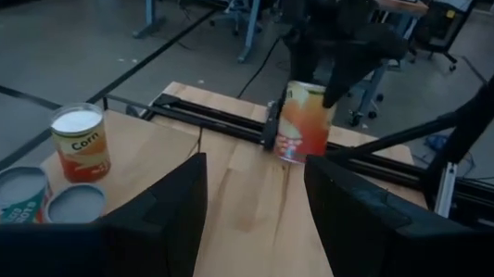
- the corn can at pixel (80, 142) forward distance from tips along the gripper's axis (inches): 10.4
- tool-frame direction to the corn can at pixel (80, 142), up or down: down
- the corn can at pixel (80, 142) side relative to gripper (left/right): left
